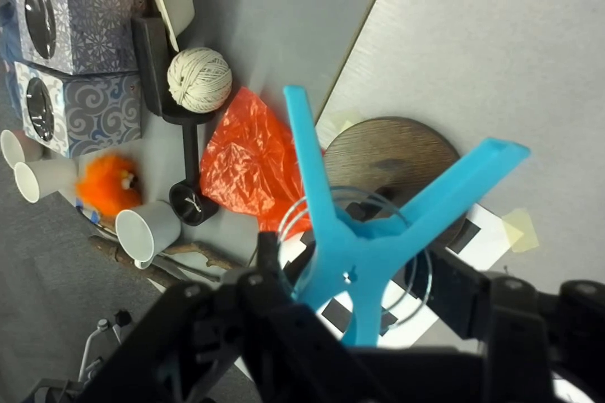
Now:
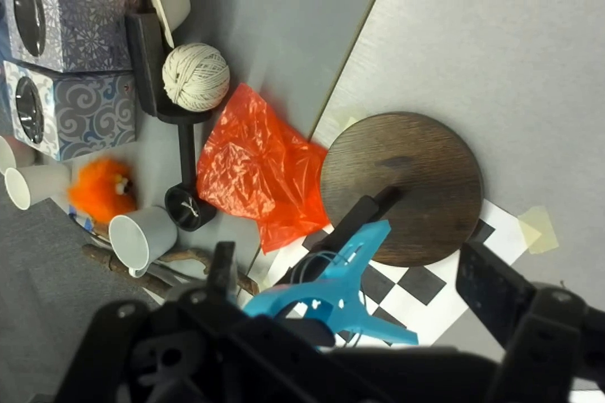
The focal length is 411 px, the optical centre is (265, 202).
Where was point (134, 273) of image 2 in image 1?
[140, 265]
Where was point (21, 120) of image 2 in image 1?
[32, 118]
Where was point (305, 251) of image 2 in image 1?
[303, 246]
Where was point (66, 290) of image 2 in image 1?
[70, 278]
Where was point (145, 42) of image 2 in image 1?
[151, 46]
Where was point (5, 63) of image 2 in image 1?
[16, 63]
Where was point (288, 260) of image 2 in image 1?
[287, 255]
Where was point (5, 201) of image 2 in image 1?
[11, 190]
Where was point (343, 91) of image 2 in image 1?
[340, 96]
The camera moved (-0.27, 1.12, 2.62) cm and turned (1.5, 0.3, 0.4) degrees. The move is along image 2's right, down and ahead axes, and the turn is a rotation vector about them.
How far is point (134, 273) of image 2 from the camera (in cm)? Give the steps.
Same point in image 1: (140, 265)
Lens distortion: small
Without the rotation = (140, 265) rotated by (-1.5, -0.3, -0.4) degrees = (138, 277)
Disparity in x = 138 - 134 = 4 px, too small to triangulate
Depth ≈ 67.0 cm
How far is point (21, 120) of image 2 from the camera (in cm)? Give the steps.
Same point in image 1: (32, 118)
Lens distortion: small
Without the rotation = (32, 118) rotated by (-1.5, -0.3, -0.4) degrees = (30, 131)
Disparity in y = 131 - 120 = 11 px
Pixels from centre = 131 - 202 = -71 px
Depth = (focal length · move down - pixels from centre · move ahead) / disparity = (411 · 1.12 - (-71) · 2.62) / 11 = (460.32 - (-186.02)) / 11 = 646.34 / 11 = 58.8 cm
